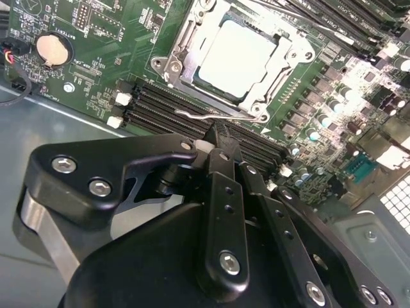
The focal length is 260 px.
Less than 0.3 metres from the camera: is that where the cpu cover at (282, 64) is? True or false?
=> true
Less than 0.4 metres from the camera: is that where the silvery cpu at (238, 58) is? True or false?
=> true
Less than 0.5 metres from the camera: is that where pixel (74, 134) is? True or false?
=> true
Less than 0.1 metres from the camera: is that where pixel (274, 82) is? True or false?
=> false
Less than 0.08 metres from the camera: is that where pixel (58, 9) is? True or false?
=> false
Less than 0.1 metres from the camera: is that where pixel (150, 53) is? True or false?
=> false
